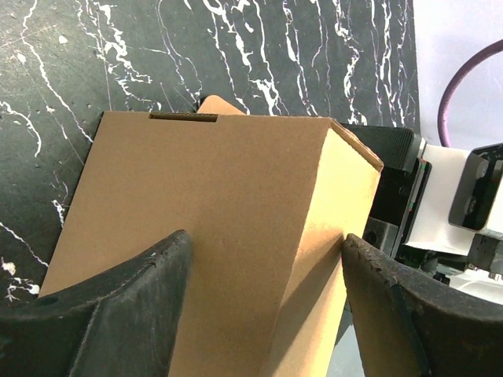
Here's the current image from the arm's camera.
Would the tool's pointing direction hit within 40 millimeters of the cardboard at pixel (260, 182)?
yes

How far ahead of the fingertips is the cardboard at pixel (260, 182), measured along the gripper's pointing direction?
0.7 centimeters

